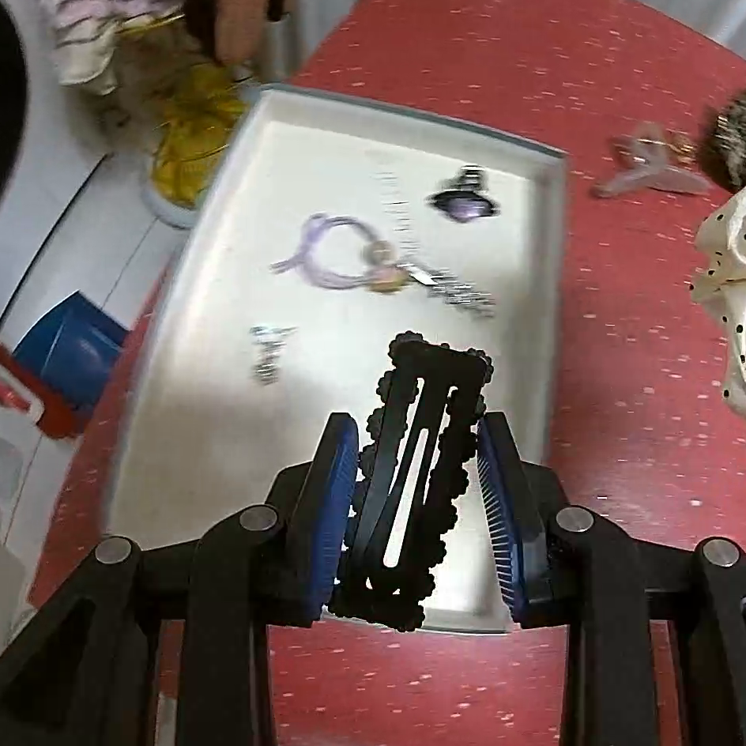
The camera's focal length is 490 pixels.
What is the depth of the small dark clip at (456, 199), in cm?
31.8
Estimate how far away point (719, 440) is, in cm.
27.9
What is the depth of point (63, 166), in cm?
76.5
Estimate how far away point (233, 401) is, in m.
0.250
